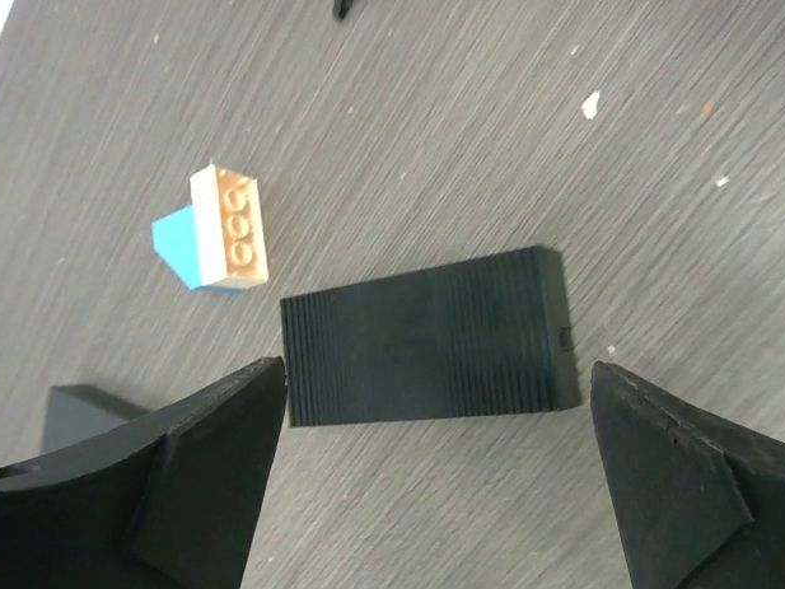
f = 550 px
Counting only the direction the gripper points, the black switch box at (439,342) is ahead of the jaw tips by 2.2in.
